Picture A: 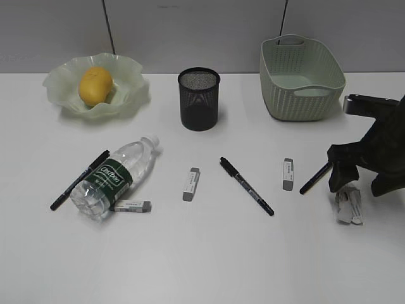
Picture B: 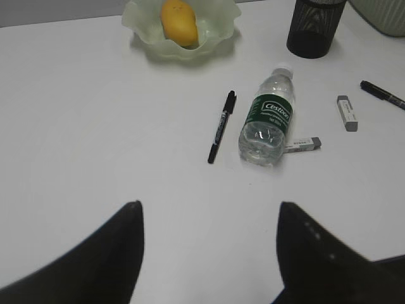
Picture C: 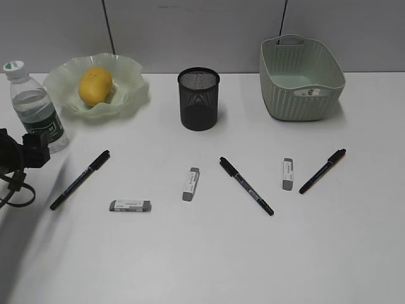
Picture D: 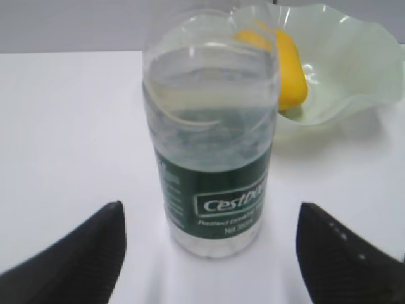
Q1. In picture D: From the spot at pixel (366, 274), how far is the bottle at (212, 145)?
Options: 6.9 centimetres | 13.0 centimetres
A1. 6.9 centimetres

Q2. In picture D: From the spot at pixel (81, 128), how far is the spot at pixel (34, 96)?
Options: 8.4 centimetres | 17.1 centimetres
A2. 8.4 centimetres

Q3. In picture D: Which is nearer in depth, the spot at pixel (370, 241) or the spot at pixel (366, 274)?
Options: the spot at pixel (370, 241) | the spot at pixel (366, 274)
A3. the spot at pixel (366, 274)

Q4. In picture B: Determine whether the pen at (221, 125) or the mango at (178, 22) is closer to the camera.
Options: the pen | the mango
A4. the pen

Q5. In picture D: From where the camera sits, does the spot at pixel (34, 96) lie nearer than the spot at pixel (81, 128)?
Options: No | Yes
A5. No

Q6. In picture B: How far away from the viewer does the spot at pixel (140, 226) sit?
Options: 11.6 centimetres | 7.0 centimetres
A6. 11.6 centimetres

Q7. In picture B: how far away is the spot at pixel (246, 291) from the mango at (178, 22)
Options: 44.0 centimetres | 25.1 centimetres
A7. 44.0 centimetres

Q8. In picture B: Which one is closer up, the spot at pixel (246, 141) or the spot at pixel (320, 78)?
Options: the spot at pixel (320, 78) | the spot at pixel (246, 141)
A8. the spot at pixel (246, 141)

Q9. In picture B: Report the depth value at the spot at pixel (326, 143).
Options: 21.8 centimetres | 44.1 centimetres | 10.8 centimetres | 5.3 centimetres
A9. 44.1 centimetres

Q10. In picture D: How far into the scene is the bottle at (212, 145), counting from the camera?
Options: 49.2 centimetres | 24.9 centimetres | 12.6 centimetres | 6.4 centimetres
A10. 12.6 centimetres

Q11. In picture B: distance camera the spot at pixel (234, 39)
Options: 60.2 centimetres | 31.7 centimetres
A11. 60.2 centimetres

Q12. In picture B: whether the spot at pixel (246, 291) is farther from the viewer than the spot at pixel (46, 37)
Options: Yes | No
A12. No

